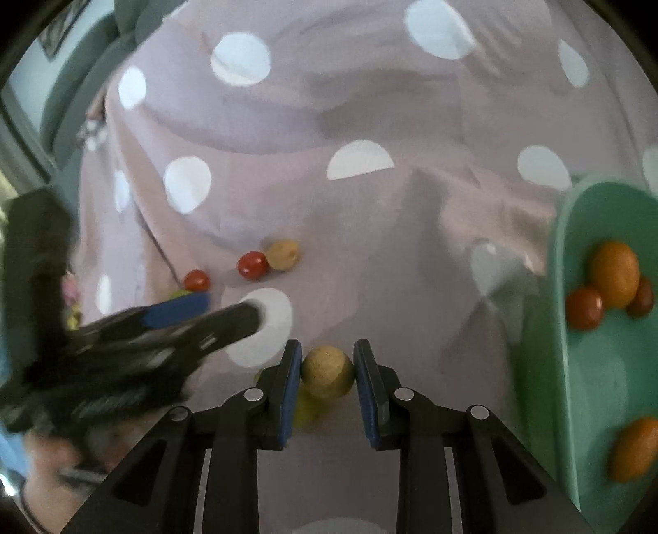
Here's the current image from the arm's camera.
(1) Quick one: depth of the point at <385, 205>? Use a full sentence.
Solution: The point at <385, 205> has a depth from the camera of 7.7in.
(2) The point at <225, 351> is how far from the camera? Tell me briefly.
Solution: The point at <225, 351> is at a depth of 7.7in.
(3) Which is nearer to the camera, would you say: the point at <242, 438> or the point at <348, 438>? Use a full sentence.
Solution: Of the point at <242, 438> and the point at <348, 438>, the camera is closer to the point at <242, 438>.
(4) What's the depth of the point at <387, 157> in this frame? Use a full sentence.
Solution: Relative to the camera, the point at <387, 157> sits at a depth of 9.4in.
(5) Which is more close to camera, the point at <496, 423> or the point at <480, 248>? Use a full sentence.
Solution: Between the point at <496, 423> and the point at <480, 248>, the one that comes first in depth is the point at <496, 423>.
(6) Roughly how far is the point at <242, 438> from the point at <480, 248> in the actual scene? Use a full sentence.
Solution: The estimated distance from the point at <480, 248> to the point at <242, 438> is 6.0in.
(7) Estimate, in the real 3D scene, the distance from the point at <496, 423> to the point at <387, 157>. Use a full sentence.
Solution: Measured in 3D, the distance from the point at <496, 423> to the point at <387, 157> is 10.0in.
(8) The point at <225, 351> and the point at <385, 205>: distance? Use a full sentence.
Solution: Measured point to point, the point at <225, 351> and the point at <385, 205> are 7.1in apart.
